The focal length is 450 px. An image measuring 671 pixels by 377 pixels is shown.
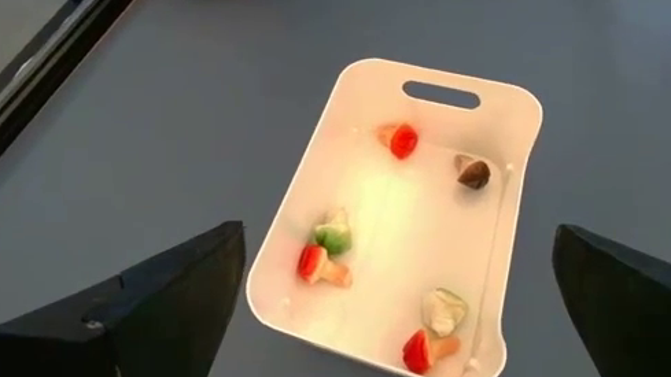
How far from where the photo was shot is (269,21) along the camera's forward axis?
469mm

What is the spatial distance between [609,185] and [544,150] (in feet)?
0.184

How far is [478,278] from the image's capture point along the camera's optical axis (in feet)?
1.000

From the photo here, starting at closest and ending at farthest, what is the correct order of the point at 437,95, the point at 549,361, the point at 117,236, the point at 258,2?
the point at 549,361, the point at 117,236, the point at 437,95, the point at 258,2

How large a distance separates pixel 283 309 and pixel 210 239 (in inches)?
8.17

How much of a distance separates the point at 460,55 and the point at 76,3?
2065mm

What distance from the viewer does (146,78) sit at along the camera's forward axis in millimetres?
442

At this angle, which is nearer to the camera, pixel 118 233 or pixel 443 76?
pixel 443 76

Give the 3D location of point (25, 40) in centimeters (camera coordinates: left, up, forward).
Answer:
(126.8, 60.9, 184.3)

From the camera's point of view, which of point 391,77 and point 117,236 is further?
point 117,236

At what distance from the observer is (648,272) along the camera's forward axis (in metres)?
0.078

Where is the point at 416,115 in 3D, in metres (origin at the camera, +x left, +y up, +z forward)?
(-0.063, 0.057, 0.343)

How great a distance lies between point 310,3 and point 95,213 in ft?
0.977

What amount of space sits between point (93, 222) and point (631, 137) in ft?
1.468

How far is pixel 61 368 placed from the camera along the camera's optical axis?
56mm

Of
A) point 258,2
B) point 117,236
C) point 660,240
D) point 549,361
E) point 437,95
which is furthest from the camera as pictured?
point 258,2

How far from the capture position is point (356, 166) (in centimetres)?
36.0

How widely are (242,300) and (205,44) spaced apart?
0.276 metres

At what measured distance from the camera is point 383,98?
0.338m

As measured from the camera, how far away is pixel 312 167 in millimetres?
296

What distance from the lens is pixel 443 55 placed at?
421mm

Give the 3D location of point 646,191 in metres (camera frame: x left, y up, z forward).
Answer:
(-0.242, -0.002, 0.331)

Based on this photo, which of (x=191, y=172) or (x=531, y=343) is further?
(x=191, y=172)
